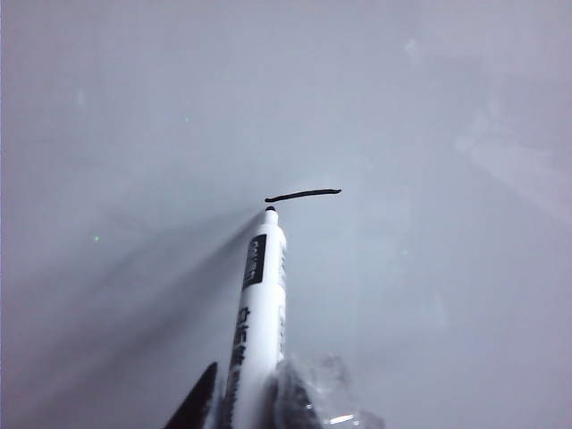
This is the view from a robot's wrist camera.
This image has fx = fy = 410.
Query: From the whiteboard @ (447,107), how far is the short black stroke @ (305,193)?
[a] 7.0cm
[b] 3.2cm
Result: a
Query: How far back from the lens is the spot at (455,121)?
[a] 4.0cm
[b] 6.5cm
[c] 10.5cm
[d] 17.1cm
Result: d
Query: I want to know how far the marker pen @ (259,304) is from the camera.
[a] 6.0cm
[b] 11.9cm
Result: b
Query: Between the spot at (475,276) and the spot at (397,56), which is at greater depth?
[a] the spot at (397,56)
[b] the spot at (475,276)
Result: b
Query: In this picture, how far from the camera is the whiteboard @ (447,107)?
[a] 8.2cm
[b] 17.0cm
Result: b
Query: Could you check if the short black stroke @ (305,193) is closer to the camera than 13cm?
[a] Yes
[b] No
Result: b
